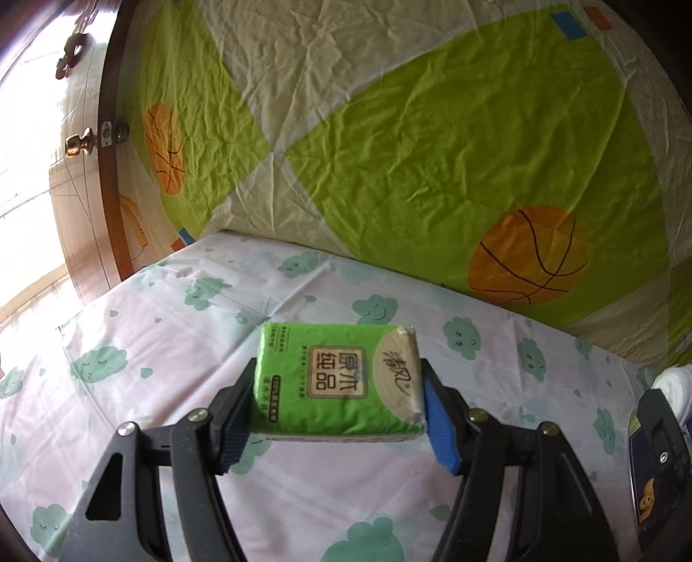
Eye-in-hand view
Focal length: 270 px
Find the distance between the spot at pixel (318, 305) and the camera. I need it in centimeters. A rough figure will do. Just the number. 27
What depth would a depth sensor at the camera report for the spot at pixel (325, 468) in centimeters? A rough figure will do. Just the number. 13
Not the pixel distance, the real one: how far is the spot at pixel (282, 452) from the spot at pixel (389, 464) in centimeters? A rough figure will do. Just the number. 7
nearer the camera? the spot at pixel (282, 452) or the spot at pixel (378, 518) spot at pixel (378, 518)
Is the spot at pixel (181, 117) in excess of 60 centimetres from the lens? nope
Report the depth difference of the spot at pixel (389, 464) with respect to the spot at pixel (405, 364). I need it in centimeters. A rough figure will do. Just the number. 4
